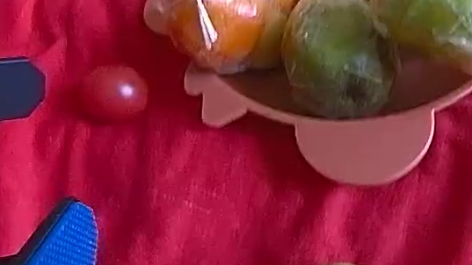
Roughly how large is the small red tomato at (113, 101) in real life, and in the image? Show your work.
Actual span ≈ 2.4 cm
Edges: (113, 65), (113, 122)
Span in the image = 122 - 65 = 57 px
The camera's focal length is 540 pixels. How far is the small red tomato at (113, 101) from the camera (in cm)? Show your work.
Depth = focal length * actual span / span in the image = 540 * 2.4 / 57 = 22.7 cm
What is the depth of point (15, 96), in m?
0.145
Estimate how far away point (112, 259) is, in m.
0.178
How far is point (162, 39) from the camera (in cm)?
24.8
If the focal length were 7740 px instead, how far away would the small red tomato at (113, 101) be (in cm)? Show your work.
Depth = focal length * actual span / span in the image = 7740 * 2.4 / 57 = 325.9 cm
